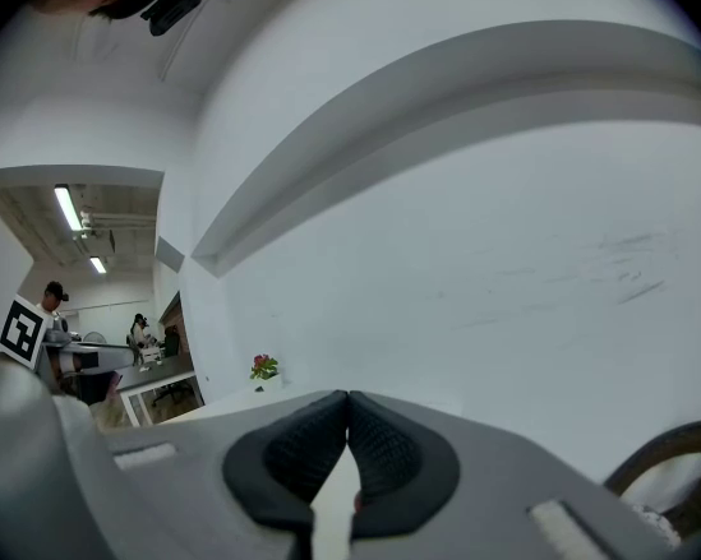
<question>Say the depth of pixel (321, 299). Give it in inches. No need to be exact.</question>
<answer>Looking through the camera, pixel (321, 299) is about 23 inches away.</answer>
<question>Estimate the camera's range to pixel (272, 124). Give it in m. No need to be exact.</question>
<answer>The distance between the lens and pixel (272, 124) is 0.46 metres.</answer>
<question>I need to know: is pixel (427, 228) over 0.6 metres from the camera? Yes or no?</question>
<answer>No.</answer>
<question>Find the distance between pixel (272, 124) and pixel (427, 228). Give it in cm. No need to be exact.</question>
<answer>Measured in 3D, the distance from pixel (272, 124) to pixel (427, 228) is 53 centimetres.</answer>
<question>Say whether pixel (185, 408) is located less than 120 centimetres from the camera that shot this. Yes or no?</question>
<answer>No.</answer>
